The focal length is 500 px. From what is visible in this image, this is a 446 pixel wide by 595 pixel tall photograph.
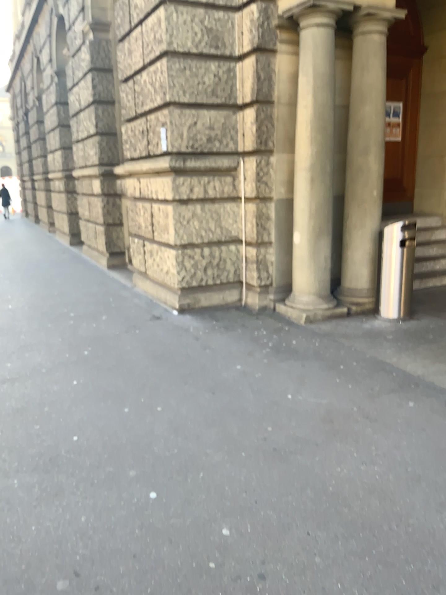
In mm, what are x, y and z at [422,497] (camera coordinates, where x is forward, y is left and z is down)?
(2439, -984, 1011)

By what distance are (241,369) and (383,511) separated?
6.26 ft

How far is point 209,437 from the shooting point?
3053 mm

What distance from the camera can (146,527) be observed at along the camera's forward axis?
2.26m

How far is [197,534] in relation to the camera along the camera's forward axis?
2213mm

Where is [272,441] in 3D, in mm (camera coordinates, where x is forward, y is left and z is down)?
(2988, -299, 904)

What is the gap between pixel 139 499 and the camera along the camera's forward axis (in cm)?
246

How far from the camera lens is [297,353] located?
14.6ft

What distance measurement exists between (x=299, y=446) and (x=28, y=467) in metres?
1.55

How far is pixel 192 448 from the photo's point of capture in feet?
9.59

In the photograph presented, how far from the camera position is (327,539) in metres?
2.18

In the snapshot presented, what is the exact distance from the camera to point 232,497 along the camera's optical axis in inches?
97.1

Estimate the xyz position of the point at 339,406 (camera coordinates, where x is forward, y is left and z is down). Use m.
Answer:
(3.42, -0.80, 0.79)

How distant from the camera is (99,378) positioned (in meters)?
3.96

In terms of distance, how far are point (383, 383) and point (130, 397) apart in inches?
74.6

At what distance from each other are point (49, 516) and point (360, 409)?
205 centimetres

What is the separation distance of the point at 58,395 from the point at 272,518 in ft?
6.57
